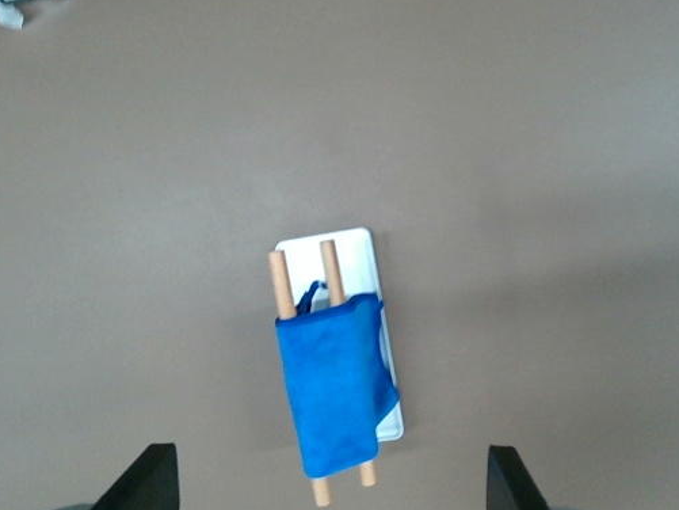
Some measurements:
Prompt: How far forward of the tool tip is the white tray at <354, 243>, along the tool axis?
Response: 41.7 centimeters

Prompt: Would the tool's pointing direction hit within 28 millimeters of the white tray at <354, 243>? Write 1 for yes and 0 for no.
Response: 0

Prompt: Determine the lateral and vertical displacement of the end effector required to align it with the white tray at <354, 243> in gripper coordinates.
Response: left 0.3 centimeters / up 6.6 centimeters

